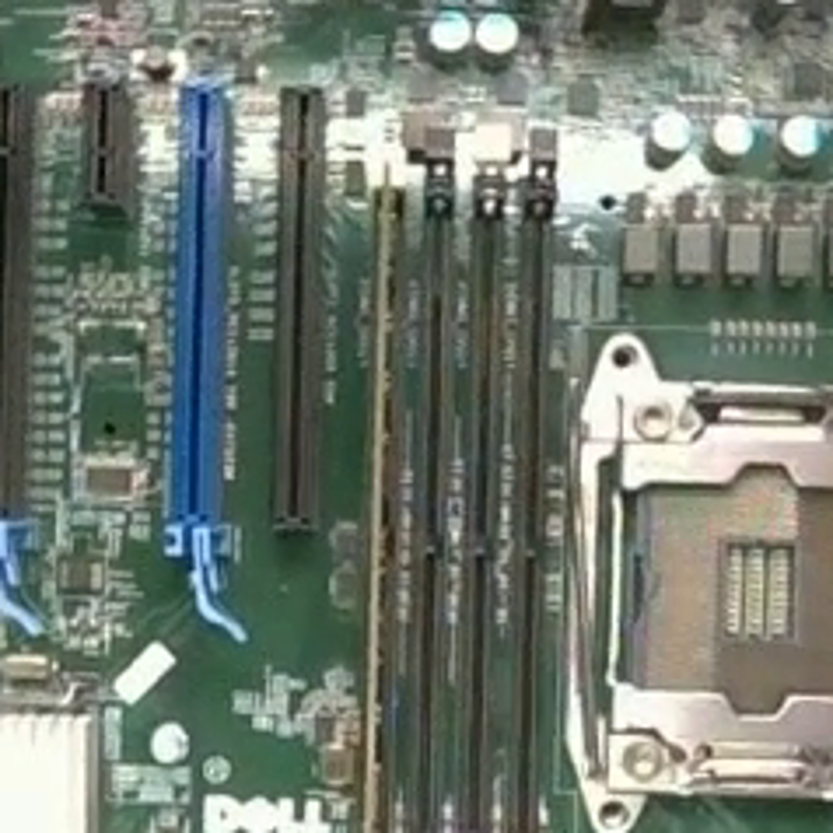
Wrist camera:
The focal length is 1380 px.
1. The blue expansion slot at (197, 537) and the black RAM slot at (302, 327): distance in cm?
4.8 cm
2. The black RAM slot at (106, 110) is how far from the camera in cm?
28.2 cm
